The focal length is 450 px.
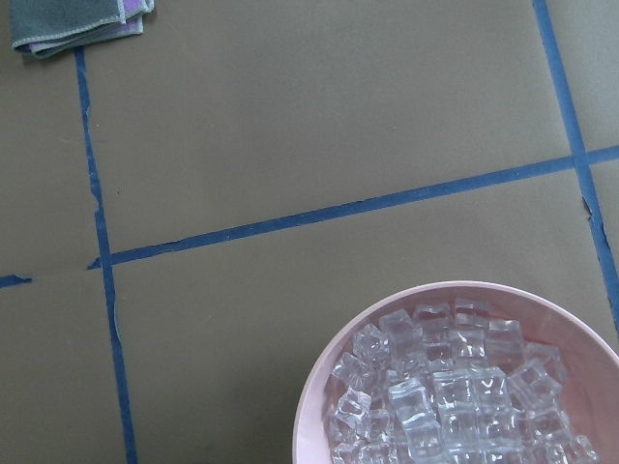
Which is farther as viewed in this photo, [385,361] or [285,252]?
[285,252]

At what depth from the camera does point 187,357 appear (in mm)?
382

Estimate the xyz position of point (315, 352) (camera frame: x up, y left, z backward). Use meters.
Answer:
(-0.100, -0.004, -0.366)

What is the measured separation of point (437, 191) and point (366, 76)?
4.55 inches

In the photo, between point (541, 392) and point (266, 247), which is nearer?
point (541, 392)

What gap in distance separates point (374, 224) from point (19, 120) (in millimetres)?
351

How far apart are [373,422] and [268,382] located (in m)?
0.102

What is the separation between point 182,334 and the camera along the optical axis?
38.4 centimetres

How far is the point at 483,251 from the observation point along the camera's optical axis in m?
0.354

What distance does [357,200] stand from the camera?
0.373 m

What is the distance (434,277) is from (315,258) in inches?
3.84

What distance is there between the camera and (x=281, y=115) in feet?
1.276

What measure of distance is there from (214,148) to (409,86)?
17.6 cm

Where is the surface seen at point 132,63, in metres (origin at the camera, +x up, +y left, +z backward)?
(0.155, 0.165, -0.414)

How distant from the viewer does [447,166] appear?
0.364 meters

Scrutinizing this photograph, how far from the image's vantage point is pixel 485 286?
0.849 ft

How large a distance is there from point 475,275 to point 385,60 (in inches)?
7.62

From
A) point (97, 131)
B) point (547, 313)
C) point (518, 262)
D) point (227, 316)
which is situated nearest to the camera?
point (547, 313)

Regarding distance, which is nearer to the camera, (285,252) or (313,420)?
(313,420)

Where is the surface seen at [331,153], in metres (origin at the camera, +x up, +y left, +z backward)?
(0.066, -0.017, -0.380)

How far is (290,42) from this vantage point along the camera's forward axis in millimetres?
394

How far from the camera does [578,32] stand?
35.7 centimetres

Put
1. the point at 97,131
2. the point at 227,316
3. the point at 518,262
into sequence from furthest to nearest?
the point at 97,131 → the point at 227,316 → the point at 518,262
